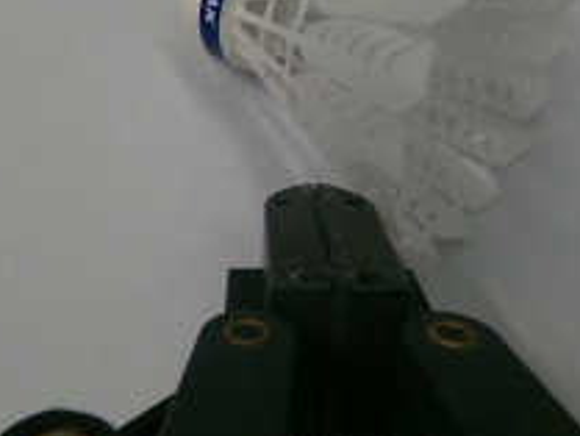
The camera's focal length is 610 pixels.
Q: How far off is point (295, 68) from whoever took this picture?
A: 9.1 cm
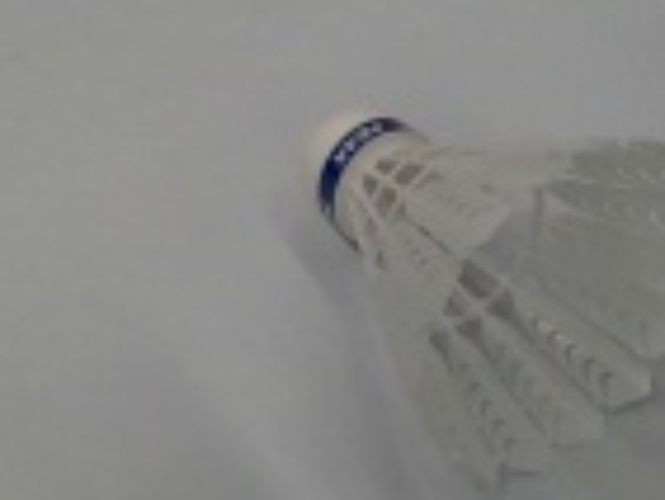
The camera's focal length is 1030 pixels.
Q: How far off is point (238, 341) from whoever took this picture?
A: 20.8 cm
